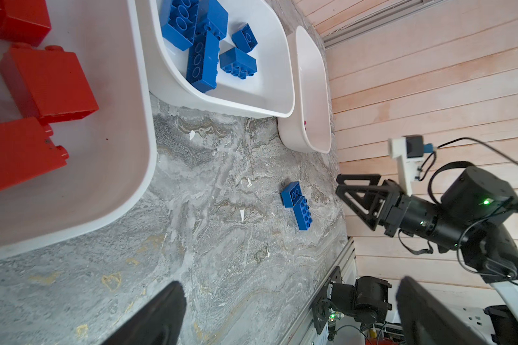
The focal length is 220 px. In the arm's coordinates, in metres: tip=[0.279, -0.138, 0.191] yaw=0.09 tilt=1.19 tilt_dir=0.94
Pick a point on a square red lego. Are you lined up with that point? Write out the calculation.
Square red lego: pixel (43, 75)
Going straight down, the gripper lands at: (101, 268)
Gap right in the picture: about -0.069 m
Gap up in the picture: about 0.116 m
Picture right, in the arm's axes = (cos(yaw), sin(yaw)) = (cos(0.09), sin(0.09)) = (0.996, 0.090)
Picture up, in the arm's axes = (-sin(yaw), cos(yaw)) = (-0.090, 0.996)
Move = gap right * picture right + gap up * picture up = -0.069 * (0.996, 0.090) + 0.116 * (-0.090, 0.996) = (-0.079, 0.109) m
Goal = tip + move = (0.279, -0.138) + (-0.079, 0.109) = (0.200, -0.029) m
Distance to move = sqrt((-0.079)^2 + 0.109^2) = 0.135 m
Lined up (within 0.02 m)? 0.135 >= 0.02, so no
